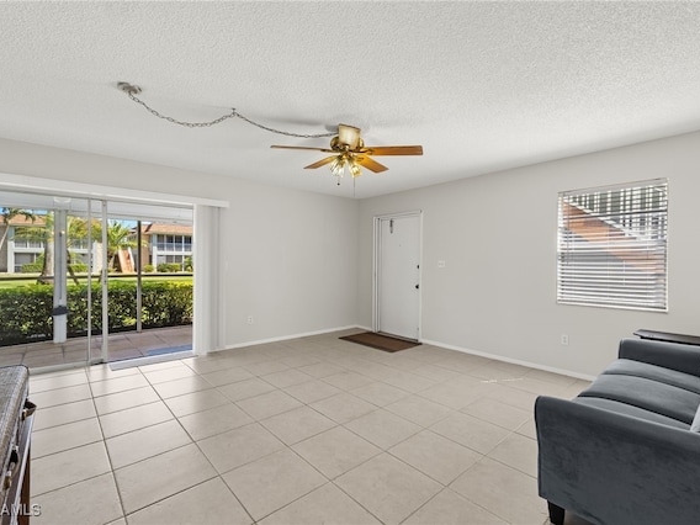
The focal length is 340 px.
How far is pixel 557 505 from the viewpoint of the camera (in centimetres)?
173

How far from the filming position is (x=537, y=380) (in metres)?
3.75

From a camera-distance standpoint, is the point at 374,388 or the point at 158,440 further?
the point at 374,388

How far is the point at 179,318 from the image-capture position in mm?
6734

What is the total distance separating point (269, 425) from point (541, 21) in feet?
10.2

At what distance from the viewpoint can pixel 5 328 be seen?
4.23 m

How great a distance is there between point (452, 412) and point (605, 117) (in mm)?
2749

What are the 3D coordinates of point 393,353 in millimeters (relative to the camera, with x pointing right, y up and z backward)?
(617, -1278, -4848)

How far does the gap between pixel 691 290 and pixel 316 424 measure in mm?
3567

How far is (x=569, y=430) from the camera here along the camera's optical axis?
5.36 ft

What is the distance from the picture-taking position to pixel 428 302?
5383 millimetres

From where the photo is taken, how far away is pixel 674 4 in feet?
5.24

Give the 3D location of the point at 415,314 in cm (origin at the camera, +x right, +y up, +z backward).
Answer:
(108, -86, -561)

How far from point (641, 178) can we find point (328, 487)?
3957 mm

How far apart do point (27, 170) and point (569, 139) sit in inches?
214

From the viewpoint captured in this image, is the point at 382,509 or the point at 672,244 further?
the point at 672,244

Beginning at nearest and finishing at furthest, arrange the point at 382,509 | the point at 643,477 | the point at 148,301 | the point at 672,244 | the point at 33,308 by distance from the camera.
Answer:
the point at 643,477 → the point at 382,509 → the point at 672,244 → the point at 33,308 → the point at 148,301

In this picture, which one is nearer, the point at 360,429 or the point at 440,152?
the point at 360,429

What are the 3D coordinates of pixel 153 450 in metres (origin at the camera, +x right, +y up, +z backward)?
(-1.34, -1.28, -2.34)

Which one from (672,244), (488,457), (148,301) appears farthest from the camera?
(148,301)

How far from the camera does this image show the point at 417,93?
2440mm

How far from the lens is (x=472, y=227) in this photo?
4766 mm

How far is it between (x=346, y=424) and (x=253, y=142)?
2768 mm
